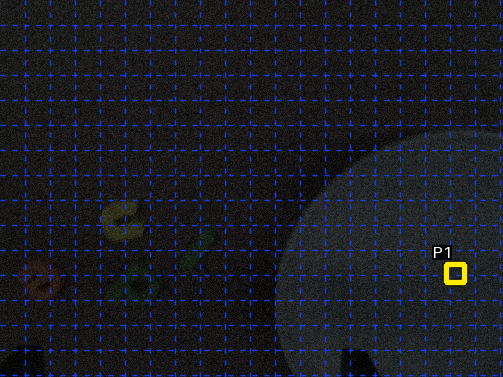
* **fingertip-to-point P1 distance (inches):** 8.0
